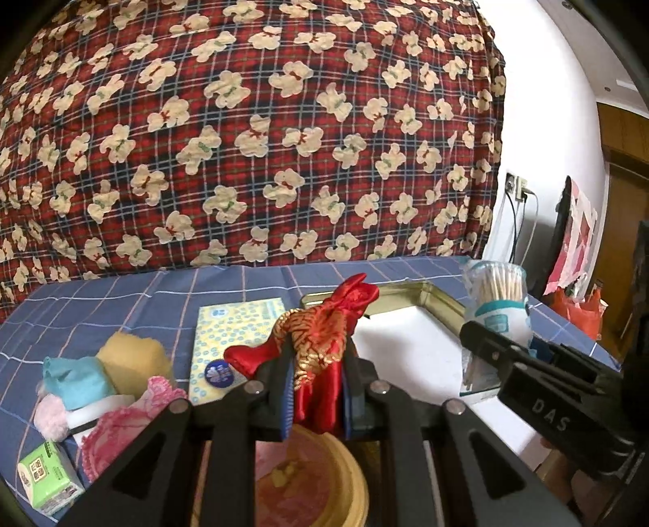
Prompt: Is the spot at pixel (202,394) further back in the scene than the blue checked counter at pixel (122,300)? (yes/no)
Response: no

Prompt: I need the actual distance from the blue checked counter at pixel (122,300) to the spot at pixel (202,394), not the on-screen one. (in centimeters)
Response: Estimated: 29 centimeters.

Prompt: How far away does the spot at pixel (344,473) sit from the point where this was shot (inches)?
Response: It's about 4 inches away.

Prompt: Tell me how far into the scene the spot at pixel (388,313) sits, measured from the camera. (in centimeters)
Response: The camera is 33 centimeters from the spot at pixel (388,313).

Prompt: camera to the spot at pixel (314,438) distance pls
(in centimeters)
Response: 12 centimeters or so.

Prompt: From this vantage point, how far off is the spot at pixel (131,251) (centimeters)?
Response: That's 37 centimeters.

